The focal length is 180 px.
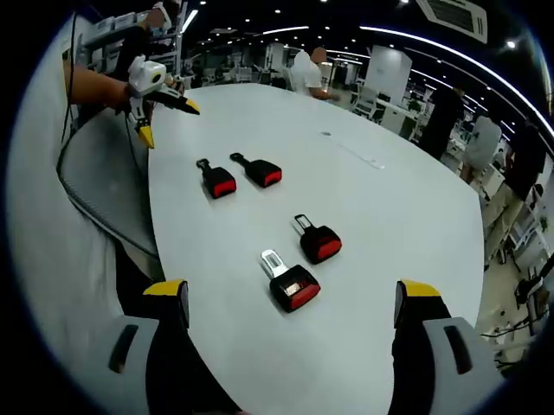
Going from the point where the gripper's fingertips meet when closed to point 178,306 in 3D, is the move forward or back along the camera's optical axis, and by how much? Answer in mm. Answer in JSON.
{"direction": "back", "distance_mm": 58}

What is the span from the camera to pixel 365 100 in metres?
2.60

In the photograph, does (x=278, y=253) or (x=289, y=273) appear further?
(x=278, y=253)

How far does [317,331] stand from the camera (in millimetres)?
186

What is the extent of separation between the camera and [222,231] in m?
0.28

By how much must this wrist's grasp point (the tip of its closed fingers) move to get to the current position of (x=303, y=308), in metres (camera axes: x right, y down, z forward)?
(0.024, 0.069, 0.083)

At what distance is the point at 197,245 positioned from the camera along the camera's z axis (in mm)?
255

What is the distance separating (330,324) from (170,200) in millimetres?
347

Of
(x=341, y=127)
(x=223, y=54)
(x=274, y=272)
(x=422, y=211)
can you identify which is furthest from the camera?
(x=223, y=54)

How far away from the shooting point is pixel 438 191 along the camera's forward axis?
1.700 feet

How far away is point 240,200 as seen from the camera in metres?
0.34

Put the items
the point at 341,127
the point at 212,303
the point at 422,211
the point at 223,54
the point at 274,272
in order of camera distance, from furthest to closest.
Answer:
1. the point at 223,54
2. the point at 341,127
3. the point at 422,211
4. the point at 274,272
5. the point at 212,303

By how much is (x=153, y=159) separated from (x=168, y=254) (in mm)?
326

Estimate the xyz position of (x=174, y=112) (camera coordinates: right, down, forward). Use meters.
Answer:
(-0.562, -0.490, 0.753)

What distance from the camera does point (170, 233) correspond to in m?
0.26

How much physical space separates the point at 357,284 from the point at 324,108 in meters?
1.00

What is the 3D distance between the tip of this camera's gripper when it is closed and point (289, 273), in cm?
8.8

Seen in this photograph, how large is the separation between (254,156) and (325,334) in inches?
16.72

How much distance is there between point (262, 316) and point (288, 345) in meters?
0.05

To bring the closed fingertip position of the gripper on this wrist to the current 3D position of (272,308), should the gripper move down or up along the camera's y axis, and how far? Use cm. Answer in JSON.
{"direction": "down", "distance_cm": 6.6}

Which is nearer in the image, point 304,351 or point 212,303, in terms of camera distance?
point 304,351

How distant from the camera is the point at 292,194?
1.214ft

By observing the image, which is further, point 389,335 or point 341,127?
point 341,127

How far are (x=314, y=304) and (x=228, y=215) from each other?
7.88 inches

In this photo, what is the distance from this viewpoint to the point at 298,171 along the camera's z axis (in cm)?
43.7

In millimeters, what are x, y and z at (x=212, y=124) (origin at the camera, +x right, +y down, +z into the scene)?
(-260, -310, 609)

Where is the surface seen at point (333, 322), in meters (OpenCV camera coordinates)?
(0.067, 0.150, 0.196)
